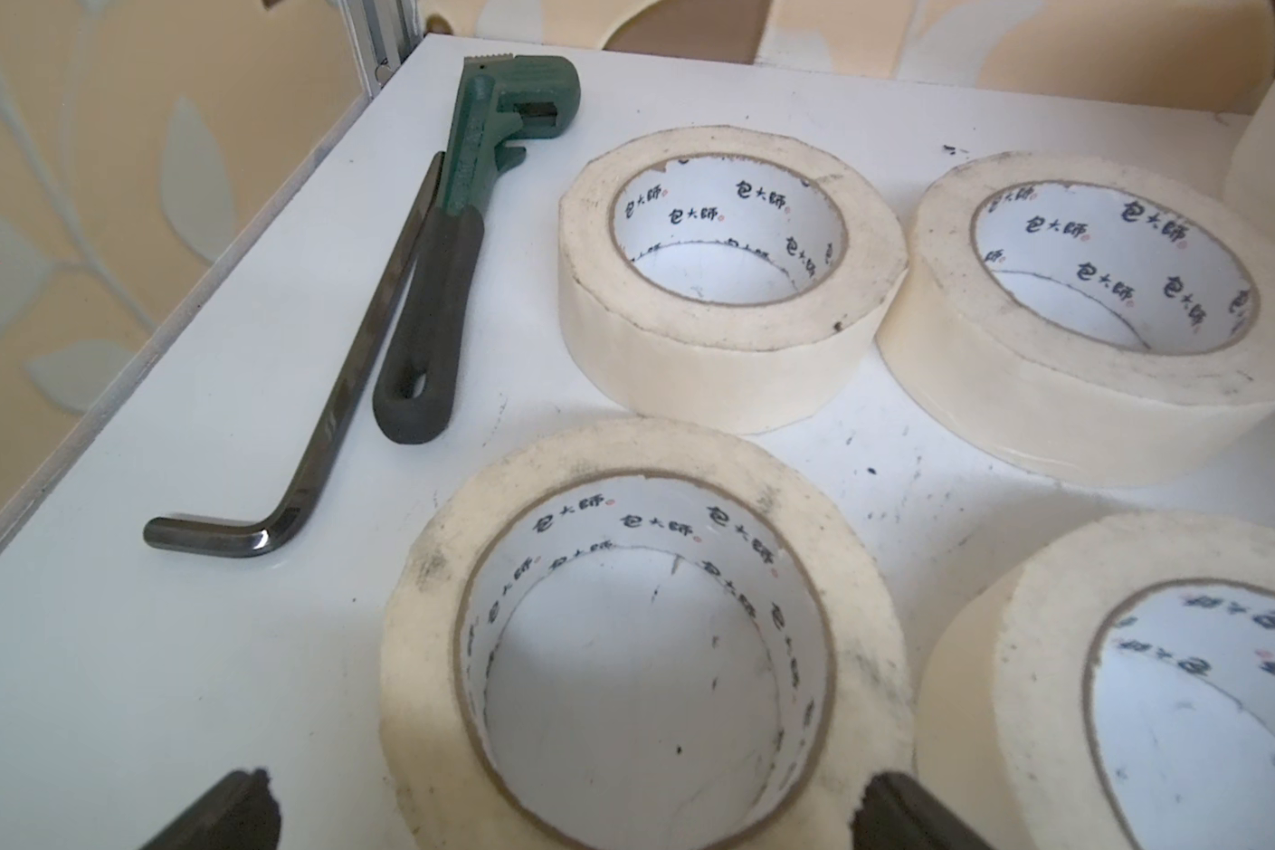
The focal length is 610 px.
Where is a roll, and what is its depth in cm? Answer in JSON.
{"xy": [760, 233], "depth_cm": 24.6}
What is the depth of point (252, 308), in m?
0.243
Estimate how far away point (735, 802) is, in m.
0.145
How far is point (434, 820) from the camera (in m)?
0.114
